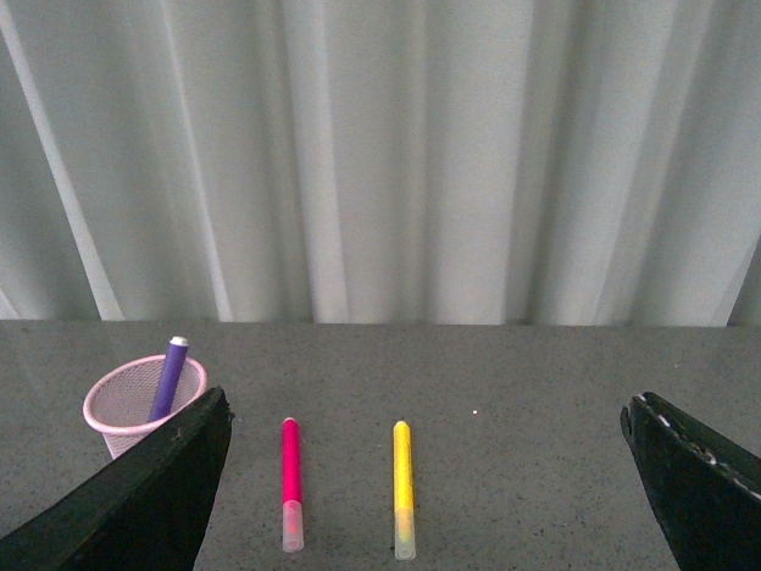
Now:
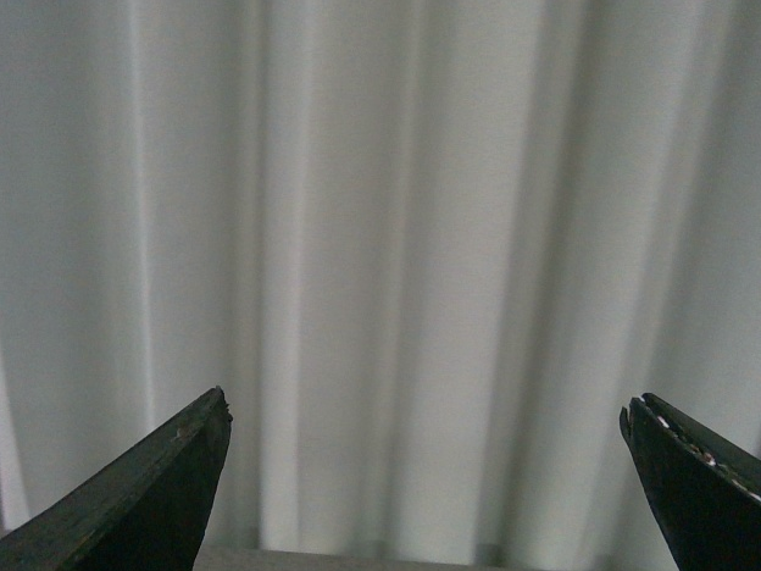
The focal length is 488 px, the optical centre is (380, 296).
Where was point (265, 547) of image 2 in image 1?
[319, 320]
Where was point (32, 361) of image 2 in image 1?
[86, 156]
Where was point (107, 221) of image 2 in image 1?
out of view
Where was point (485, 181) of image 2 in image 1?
out of view
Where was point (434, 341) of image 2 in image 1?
[470, 108]
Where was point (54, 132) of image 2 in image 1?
out of view
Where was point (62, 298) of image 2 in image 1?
[99, 89]
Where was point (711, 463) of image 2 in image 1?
on the gripper
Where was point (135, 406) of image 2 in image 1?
[188, 197]
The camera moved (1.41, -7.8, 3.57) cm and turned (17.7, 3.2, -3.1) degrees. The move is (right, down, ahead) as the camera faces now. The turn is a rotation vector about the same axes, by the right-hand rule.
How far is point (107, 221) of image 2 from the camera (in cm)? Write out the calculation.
Same point in image 1: out of view, so can't triangulate
Depth ≈ 50.6 cm
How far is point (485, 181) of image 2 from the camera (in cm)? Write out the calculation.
Same point in image 1: out of view, so can't triangulate
Depth ≈ 47.2 cm
